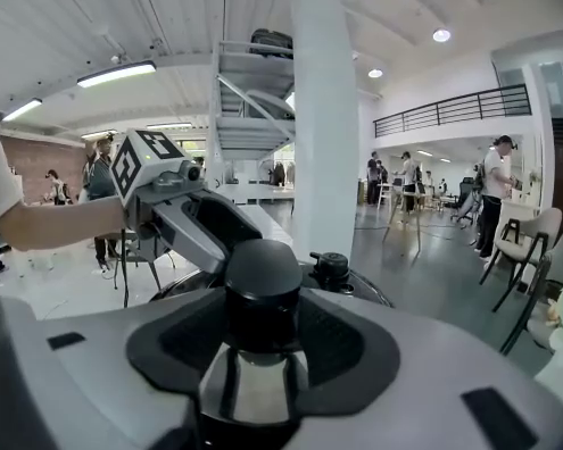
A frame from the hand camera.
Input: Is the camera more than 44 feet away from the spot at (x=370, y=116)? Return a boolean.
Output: false
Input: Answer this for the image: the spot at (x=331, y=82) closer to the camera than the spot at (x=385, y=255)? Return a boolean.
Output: true
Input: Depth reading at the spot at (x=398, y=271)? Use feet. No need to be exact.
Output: approx. 6 feet
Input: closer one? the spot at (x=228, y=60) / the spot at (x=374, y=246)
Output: the spot at (x=228, y=60)
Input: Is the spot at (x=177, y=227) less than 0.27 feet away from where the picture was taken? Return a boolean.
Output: false
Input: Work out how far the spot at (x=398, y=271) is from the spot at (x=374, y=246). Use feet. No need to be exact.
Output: approx. 2 feet
